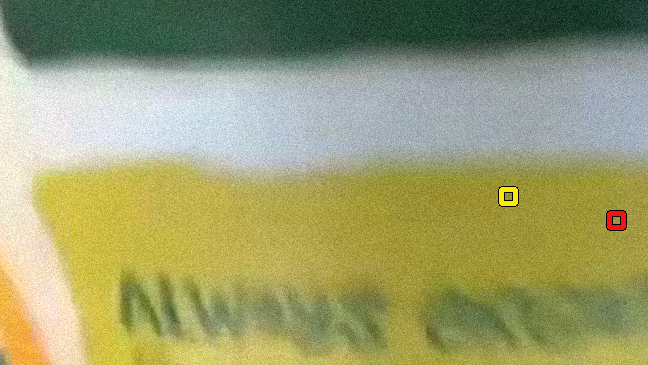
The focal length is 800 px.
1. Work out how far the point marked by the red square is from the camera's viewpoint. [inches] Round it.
2 in
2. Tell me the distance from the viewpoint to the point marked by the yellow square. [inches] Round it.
2 in
